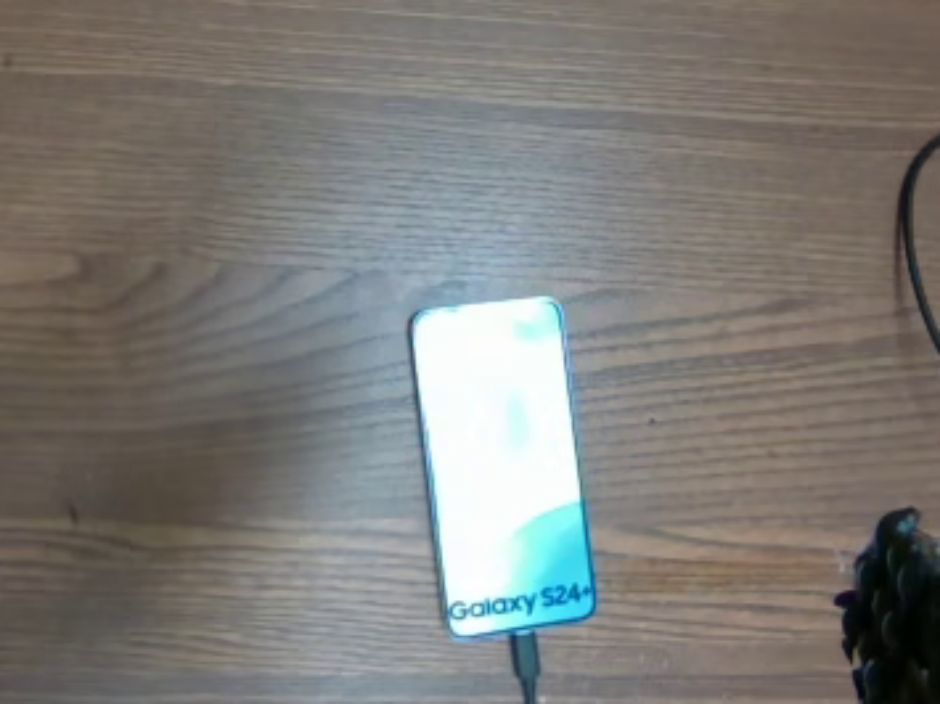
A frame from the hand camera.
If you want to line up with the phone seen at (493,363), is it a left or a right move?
Right.
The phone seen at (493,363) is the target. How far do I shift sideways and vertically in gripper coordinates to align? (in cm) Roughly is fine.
Right: 5 centimeters, down: 15 centimeters.
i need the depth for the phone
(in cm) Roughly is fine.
~42 centimeters.
